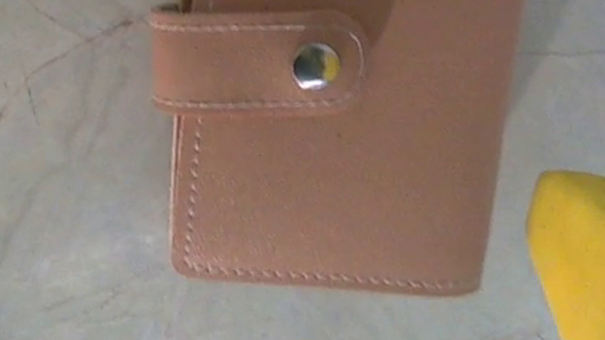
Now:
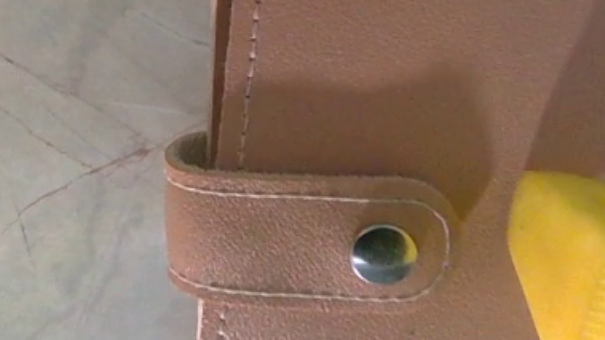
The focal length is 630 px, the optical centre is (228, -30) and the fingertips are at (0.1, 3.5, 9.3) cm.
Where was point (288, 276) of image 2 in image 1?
[246, 90]
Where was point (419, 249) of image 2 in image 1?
[340, 61]
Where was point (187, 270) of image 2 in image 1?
[170, 94]
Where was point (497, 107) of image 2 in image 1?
out of view
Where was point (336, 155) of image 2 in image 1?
out of view
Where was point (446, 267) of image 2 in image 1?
[361, 76]
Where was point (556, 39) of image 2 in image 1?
out of view
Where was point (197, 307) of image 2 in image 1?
[178, 128]
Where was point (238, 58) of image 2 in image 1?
out of view
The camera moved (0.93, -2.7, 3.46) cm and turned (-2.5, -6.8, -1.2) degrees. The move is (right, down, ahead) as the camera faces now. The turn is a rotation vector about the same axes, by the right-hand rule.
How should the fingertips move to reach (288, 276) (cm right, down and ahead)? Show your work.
Same point in image 1: (246, 90)
Lens distortion: small
Without the rotation = (246, 90) rotated by (2.5, 6.8, 1.2) degrees = (319, 64)
Shift in y = 64 - 276 = -212 px
Pixels from centre = 64 - (-30) = 94 px
Depth = (focal length * move down - pixels from centre * move ahead) / shift = (630 * (-2.7) - 94 * 3.46) / (-212) = (-1701 - 325.24) / (-212) = -2026.24 / (-212) = 9.6 cm
Right of the camera = (x - centre x) * depth / focal length = (288 - 228) * 9.6 / 630 = 0.9 cm
Down from the camera = (y - centre y) * depth / focal length = (276 - (-30)) * 9.6 / 630 = 4.7 cm
Offset = (right, down, depth) - fingertips = (0.9, 4.7, 9.6) - (0.1, 3.5, 9.3) = (0.8, 1.2, 0.3) cm
Is that point where the fingertips would close? maybe
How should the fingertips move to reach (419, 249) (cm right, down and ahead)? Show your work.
Same point in image 1: (340, 61)
Lens distortion: small
Without the rotation = (340, 61) rotated by (2.5, 6.8, 1.2) degrees = (417, 38)
Shift in y = 38 - 249 = -211 px
Pixels from centre = 38 - (-30) = 68 px
Depth = (focal length * move down - pixels from centre * move ahead) / shift = (630 * (-2.7) - 68 * 3.46) / (-211) = (-1701 - 235.28) / (-211) = -1936.28 / (-211) = 9.2 cm
Right of the camera = (x - centre x) * depth / focal length = (419 - 228) * 9.2 / 630 = 2.8 cm
Down from the camera = (y - centre y) * depth / focal length = (249 - (-30)) * 9.2 / 630 = 4.1 cm
Offset = (right, down, depth) - fingertips = (2.8, 4.1, 9.2) - (0.1, 3.5, 9.3) = (2.7, 0.6, -0.1) cm
Is that point where the fingertips would close? maybe
